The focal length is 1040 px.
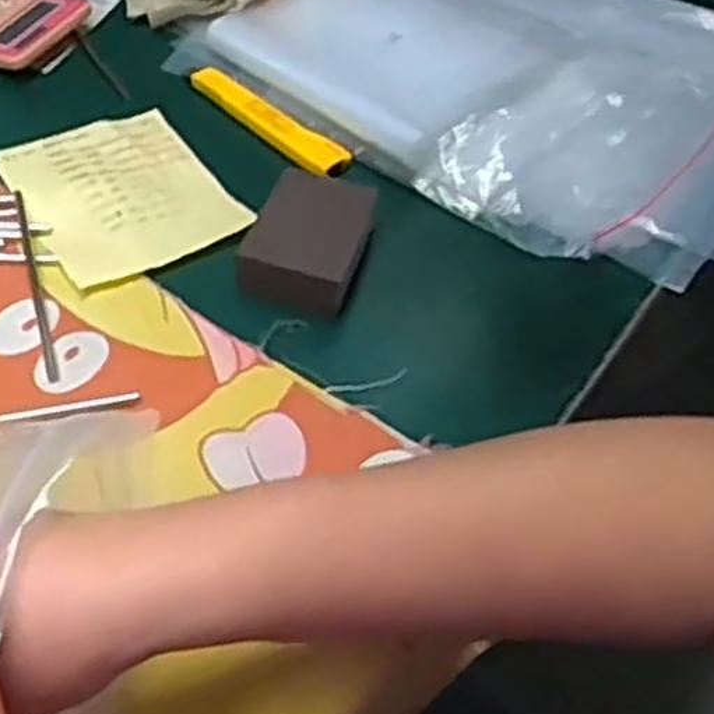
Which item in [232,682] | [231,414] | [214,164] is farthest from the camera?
[214,164]

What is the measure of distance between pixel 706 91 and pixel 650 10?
0.072 metres

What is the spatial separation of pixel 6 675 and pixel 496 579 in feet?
0.449

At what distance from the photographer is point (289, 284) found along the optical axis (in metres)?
0.483

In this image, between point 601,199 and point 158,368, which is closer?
point 158,368

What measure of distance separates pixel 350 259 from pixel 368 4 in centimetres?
21.4

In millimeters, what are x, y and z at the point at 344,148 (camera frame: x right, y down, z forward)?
(-8, -113, 560)

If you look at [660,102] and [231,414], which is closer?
[231,414]

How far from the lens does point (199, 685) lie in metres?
0.362

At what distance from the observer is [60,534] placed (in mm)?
289

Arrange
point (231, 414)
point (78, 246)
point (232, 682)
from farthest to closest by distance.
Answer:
point (78, 246), point (231, 414), point (232, 682)

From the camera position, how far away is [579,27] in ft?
1.952

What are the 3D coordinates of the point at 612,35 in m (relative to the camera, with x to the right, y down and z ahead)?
(0.142, -0.182, 0.600)

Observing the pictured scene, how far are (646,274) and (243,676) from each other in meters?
0.293

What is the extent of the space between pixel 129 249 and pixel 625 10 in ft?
1.080

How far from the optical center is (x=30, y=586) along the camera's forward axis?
0.918ft

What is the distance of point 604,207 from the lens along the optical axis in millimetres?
533

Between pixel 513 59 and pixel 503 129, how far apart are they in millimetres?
72

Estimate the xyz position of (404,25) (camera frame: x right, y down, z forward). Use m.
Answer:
(0.027, -0.194, 0.606)

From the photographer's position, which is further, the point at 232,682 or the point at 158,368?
the point at 158,368

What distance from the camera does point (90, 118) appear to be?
0.572 metres

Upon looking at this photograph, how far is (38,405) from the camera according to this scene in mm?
444

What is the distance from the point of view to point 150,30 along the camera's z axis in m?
0.632
